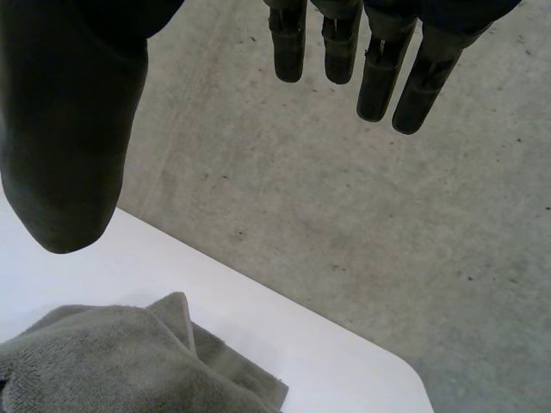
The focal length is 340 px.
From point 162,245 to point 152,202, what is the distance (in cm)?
10.1

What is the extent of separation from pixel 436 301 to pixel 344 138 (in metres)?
0.361

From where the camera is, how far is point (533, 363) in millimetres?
644

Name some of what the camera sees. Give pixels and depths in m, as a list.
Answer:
- towel (130,361): 0.305 m

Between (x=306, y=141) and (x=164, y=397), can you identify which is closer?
(x=164, y=397)

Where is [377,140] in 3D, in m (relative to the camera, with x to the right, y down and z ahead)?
(0.192, -0.115, 0.620)

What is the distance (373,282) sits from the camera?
0.668 metres

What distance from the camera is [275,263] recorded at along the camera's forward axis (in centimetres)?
69.6

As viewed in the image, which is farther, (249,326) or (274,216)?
(274,216)

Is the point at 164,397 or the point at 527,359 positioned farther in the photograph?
the point at 527,359

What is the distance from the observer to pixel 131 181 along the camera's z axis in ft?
2.356

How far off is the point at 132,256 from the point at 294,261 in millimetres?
308

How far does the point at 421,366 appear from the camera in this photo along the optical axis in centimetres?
68.3

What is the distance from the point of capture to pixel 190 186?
2.289ft

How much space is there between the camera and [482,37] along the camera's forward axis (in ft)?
1.839

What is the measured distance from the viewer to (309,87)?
0.624 metres

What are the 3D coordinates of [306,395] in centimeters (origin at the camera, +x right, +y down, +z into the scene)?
(5.1, 28.9, 50.8)

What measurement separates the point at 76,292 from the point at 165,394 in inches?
10.04
